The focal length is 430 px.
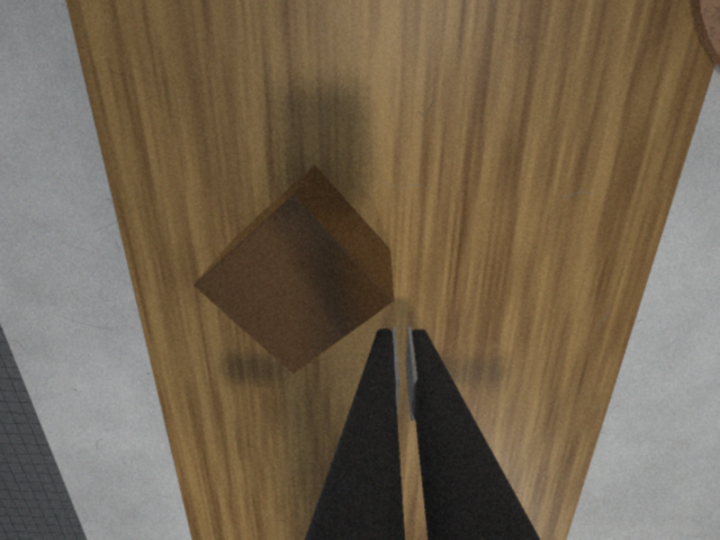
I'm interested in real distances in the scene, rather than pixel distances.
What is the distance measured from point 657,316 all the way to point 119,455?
0.28 m

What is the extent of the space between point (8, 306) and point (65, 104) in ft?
0.34

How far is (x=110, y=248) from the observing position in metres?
0.19

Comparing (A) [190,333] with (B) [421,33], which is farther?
(A) [190,333]

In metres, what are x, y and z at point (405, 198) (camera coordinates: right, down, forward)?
(0.018, -0.028, 0.171)

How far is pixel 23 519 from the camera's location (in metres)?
1.44

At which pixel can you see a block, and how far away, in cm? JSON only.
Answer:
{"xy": [302, 273], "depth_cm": 13.6}

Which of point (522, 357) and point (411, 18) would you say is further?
point (522, 357)

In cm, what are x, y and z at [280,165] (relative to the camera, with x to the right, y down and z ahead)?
(-3.1, -4.0, 16.8)

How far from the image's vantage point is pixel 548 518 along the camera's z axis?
0.799ft

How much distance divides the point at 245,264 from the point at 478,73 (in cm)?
10.4

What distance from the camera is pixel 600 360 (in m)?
0.20

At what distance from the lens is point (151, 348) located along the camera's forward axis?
0.21m

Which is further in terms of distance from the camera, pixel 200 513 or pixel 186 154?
pixel 200 513

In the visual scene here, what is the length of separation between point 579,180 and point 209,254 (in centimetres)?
15.2

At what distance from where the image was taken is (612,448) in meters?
0.22

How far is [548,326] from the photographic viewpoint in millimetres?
193

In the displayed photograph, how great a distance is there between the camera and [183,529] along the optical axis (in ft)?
0.86
